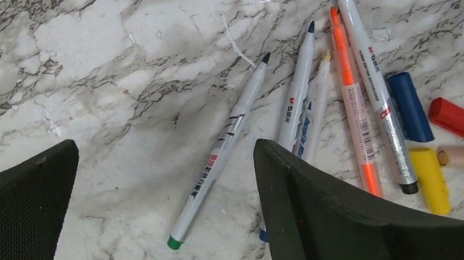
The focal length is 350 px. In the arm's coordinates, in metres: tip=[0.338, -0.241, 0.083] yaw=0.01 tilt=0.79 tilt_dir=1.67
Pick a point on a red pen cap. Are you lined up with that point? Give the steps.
Red pen cap: pixel (448, 115)
Where the gripper would land if lowered vertically: (180, 123)
Offset right in the picture: about 0.152 m
Offset up in the picture: about 0.006 m
Picture right, in the arm's axes = (cos(yaw), sin(yaw)) = (cos(0.01), sin(0.01)) = (1.000, 0.010)
Picture up, in the arm's axes = (-sin(yaw), cos(yaw)) = (-0.010, 1.000)
Move = offset right * picture right + offset up * picture up = 0.152 * (1.000, 0.010) + 0.006 * (-0.010, 1.000) = (0.152, 0.008) m
New position = tip + move = (0.338, -0.241) + (0.152, 0.008) = (0.490, -0.233) m
Distance to move = sqrt(0.152^2 + 0.008^2) = 0.152 m
Lined up (within 0.02 m)? 0.152 >= 0.02, so no
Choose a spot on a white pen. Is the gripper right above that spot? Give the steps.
White pen: pixel (223, 148)
Where the gripper would land if lowered vertically: (180, 123)
Offset right in the picture: about 0.026 m
Offset up in the picture: about -0.013 m
Picture right, in the arm's axes = (cos(yaw), sin(yaw)) = (cos(0.01), sin(0.01)) = (1.000, 0.010)
Picture up, in the arm's axes = (-sin(yaw), cos(yaw)) = (-0.010, 1.000)
Move = offset right * picture right + offset up * picture up = 0.026 * (1.000, 0.010) + (-0.013) * (-0.010, 1.000) = (0.026, -0.013) m
New position = tip + move = (0.338, -0.241) + (0.026, -0.013) = (0.364, -0.254) m
Distance to move = sqrt(0.026^2 + (-0.013)^2) = 0.029 m
Lined up (within 0.02 m)? 0.029 >= 0.02, so no
